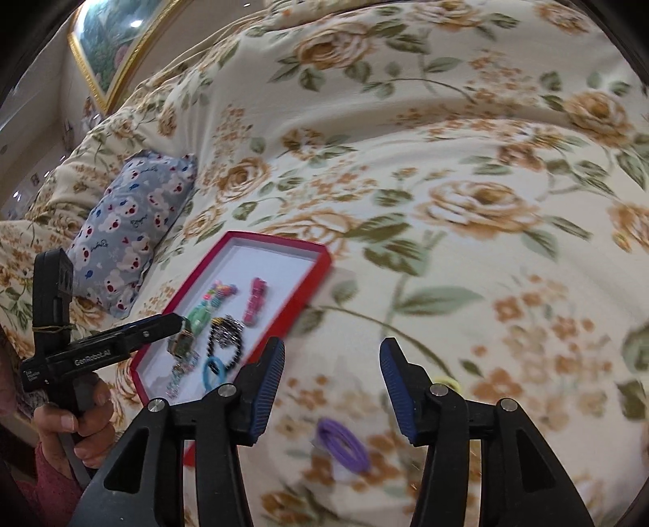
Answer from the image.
Query: Give me the depth of the point at (311, 318).
Result: around 0.256 m
Query: Work out how far the point at (441, 128) is from the camera's viewpoint.
Result: around 0.377 m
Query: Estimate depth: the point at (178, 288).
Result: around 0.431 m
Query: What depth does the camera see the point at (394, 450) at?
Result: around 0.142 m
Query: Does the point at (407, 211) sit beyond the 0.41 m mark from the camera?
Result: no
Query: Tell me the distance between the camera and the point at (352, 458).
Result: around 0.140 m
Query: The point at (178, 288) from the point at (407, 211), distance?
Result: around 0.433 m
Query: What distance separates the point at (426, 176) from the camera?
Result: around 0.327 m
